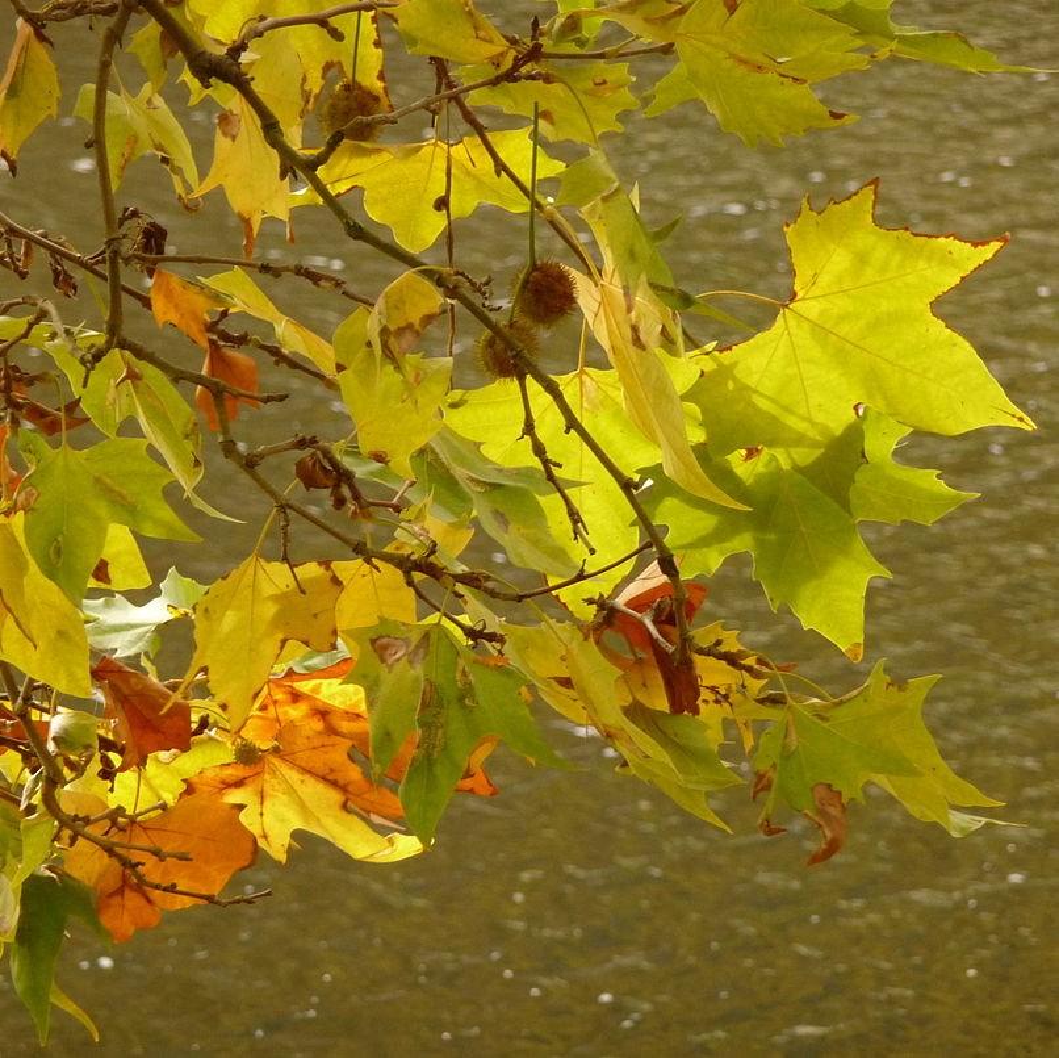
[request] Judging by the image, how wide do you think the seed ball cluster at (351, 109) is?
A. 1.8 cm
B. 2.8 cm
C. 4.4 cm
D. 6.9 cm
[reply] B.
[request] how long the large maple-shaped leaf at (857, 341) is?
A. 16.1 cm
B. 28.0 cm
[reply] A.
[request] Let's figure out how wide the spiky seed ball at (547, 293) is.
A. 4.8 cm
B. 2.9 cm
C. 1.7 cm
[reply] B.
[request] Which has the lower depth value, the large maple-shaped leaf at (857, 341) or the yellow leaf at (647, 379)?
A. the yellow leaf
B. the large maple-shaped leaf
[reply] A.
